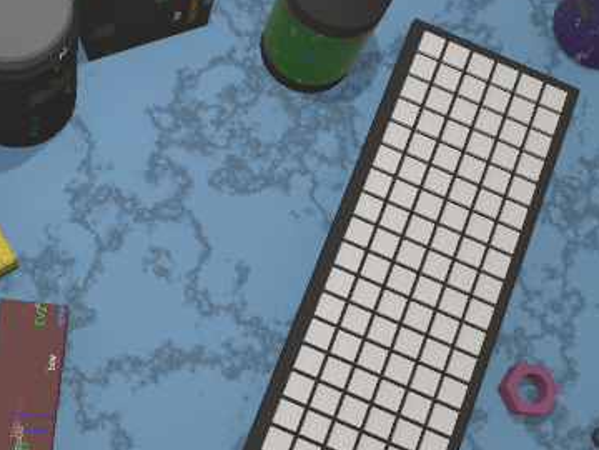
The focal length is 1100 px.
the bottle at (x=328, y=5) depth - 67.8 centimeters
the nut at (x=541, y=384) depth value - 75.5 centimeters
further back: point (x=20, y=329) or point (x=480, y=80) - point (x=480, y=80)
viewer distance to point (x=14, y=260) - 69.1 centimeters
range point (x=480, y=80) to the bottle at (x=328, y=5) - 16.7 centimeters
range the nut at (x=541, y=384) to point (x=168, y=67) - 33.4 centimeters
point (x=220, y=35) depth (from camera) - 78.7 centimeters
